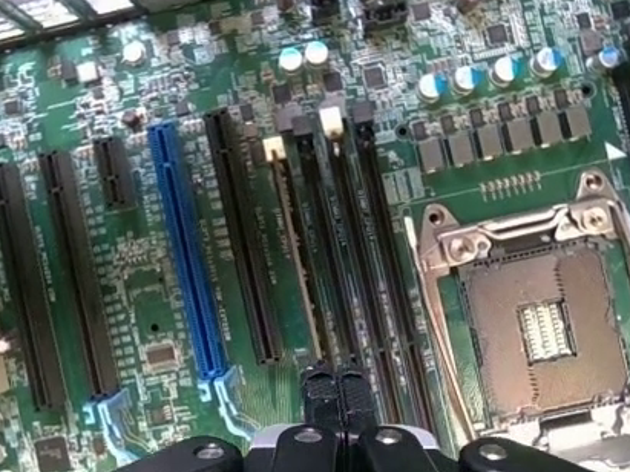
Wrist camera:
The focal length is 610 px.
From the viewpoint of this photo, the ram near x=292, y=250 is 214 mm away.
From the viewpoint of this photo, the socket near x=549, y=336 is 214 mm away.
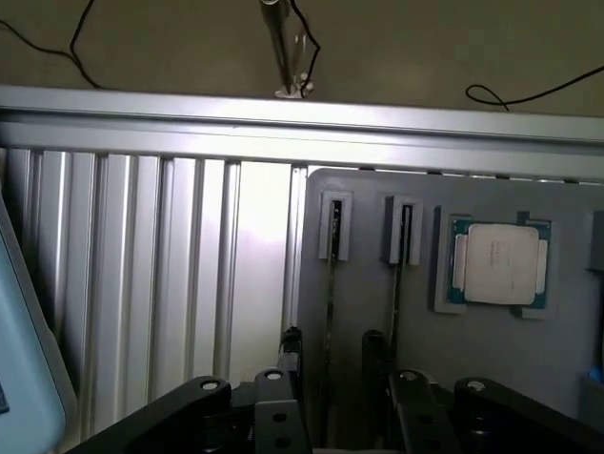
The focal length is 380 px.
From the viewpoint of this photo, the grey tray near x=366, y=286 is 210 mm away.
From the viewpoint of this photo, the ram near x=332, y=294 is 209 mm away.
